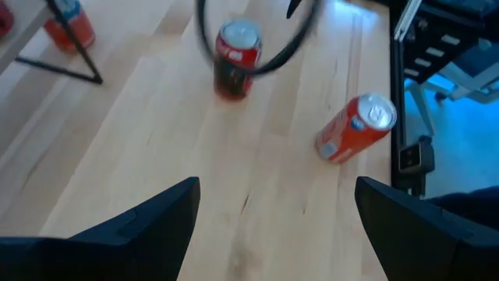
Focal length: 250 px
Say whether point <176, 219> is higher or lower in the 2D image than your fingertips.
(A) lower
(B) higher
(A) lower
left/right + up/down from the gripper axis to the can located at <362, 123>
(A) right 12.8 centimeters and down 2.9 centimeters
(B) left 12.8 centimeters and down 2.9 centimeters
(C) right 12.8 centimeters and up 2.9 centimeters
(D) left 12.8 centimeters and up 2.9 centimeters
(A) right 12.8 centimeters and down 2.9 centimeters
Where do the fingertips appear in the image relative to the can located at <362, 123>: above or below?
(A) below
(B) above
(A) below
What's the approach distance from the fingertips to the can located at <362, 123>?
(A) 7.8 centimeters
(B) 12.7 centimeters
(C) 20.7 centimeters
(C) 20.7 centimeters
